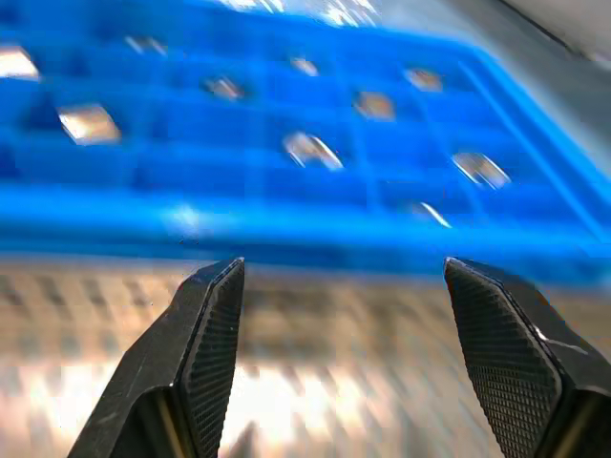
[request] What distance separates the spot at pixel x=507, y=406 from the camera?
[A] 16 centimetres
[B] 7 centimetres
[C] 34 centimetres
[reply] [B] 7 centimetres
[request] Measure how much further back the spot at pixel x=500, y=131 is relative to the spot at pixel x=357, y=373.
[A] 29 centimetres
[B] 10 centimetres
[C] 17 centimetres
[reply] [B] 10 centimetres
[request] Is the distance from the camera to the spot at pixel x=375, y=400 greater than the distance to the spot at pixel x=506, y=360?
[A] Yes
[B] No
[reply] [A] Yes
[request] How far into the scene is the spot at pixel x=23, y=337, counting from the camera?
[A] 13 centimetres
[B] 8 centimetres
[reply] [A] 13 centimetres
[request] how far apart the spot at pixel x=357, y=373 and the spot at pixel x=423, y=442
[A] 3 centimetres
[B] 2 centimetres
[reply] [A] 3 centimetres
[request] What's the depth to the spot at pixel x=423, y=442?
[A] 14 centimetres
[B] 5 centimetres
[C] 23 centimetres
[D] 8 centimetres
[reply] [A] 14 centimetres
